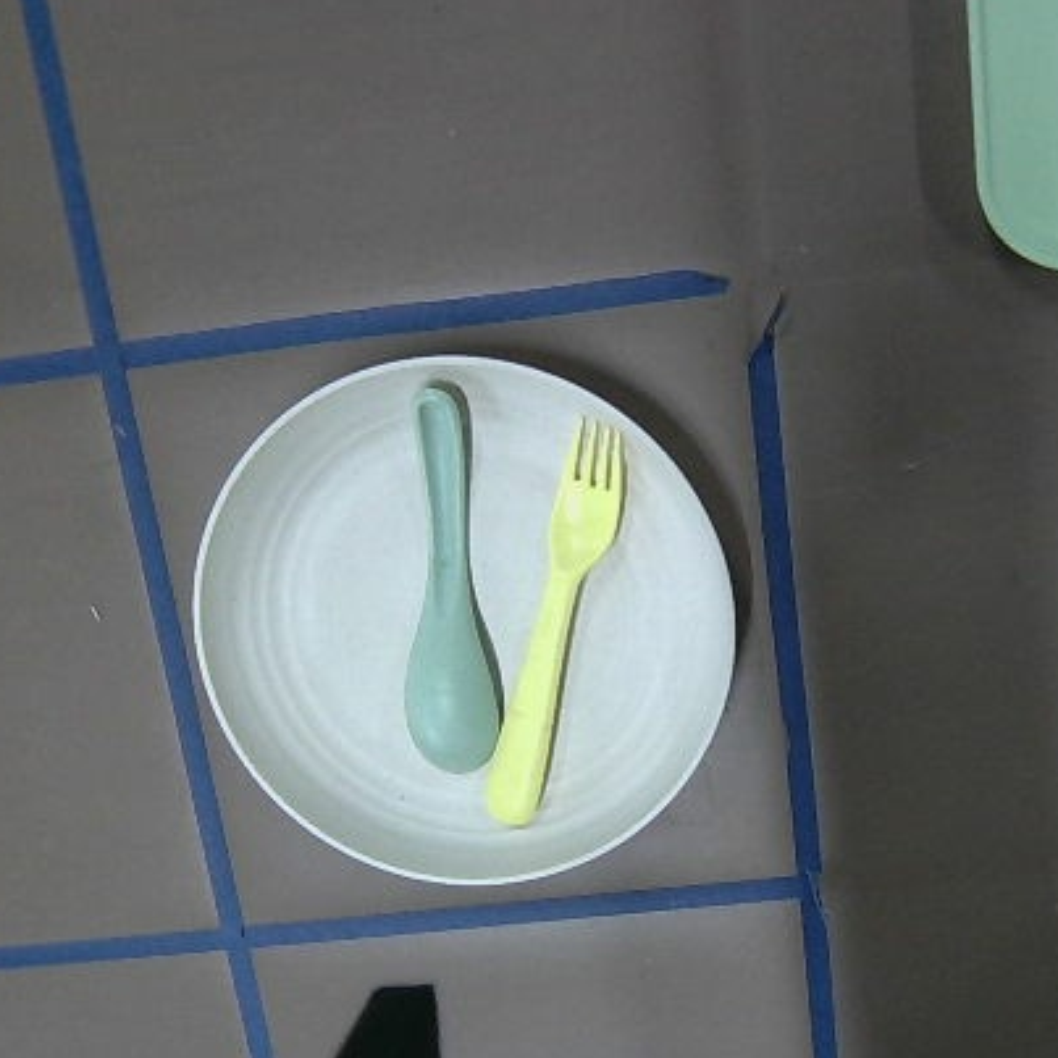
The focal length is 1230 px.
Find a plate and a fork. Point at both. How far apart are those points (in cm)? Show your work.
Plate: at (313, 550), depth ≈ 47.4 cm
Fork: at (592, 484), depth ≈ 45.6 cm
Difference across the image ≈ 11.1 cm
Depth difference = 47.4 - 45.6 = 1.8 cm
Straight-line distance = √(difference across the image² + depth difference²) = √(11.1² + 1.8²) = 11.2 cm
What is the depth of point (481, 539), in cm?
47.1
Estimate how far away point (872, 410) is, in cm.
45.4
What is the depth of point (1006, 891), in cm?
50.0
